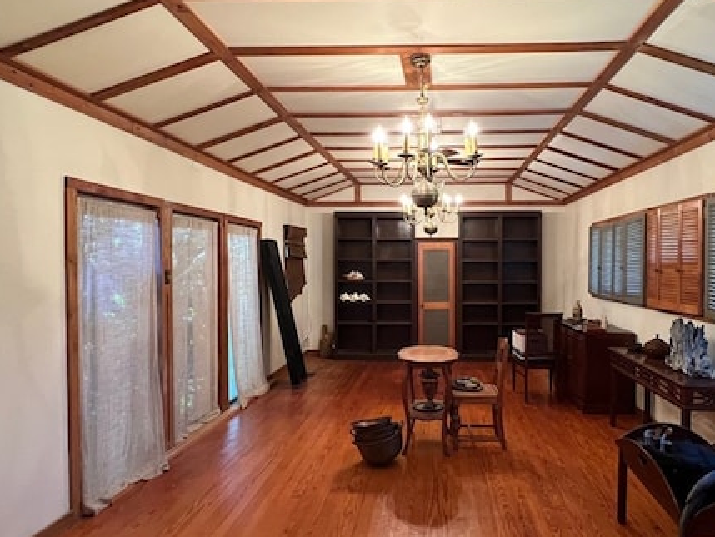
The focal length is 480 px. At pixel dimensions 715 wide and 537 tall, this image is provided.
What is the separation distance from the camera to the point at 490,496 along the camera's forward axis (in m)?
3.02

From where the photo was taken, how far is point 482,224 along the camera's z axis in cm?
749

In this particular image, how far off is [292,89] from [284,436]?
288 centimetres

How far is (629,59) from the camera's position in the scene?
103 inches

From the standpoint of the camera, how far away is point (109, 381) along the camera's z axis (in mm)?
3306

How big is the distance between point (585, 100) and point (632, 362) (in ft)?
7.02

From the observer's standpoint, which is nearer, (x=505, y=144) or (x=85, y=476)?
(x=85, y=476)

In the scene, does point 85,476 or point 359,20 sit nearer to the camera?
point 359,20

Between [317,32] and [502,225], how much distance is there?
5359mm

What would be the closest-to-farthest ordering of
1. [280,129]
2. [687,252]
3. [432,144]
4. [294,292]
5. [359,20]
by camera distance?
[359,20] → [432,144] → [687,252] → [280,129] → [294,292]

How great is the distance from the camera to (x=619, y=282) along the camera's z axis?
4772mm

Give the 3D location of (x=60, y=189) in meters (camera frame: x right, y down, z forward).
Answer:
(-1.62, -0.44, 2.93)

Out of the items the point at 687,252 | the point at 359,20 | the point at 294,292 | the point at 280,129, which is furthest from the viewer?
the point at 294,292

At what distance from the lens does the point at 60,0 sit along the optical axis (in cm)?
223

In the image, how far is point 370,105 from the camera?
3.75 meters

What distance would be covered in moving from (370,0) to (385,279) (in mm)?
5632

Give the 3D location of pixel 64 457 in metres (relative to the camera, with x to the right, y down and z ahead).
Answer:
(-1.63, 1.07, 2.95)

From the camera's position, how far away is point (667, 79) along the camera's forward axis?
108 inches

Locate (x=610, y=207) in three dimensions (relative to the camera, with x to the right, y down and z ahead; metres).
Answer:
(2.98, -0.71, 5.30)

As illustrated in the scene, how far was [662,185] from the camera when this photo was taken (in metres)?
4.01

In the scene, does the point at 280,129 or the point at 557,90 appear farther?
the point at 280,129

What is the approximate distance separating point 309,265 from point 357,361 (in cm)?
167

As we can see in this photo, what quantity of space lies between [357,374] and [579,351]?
3.04 metres
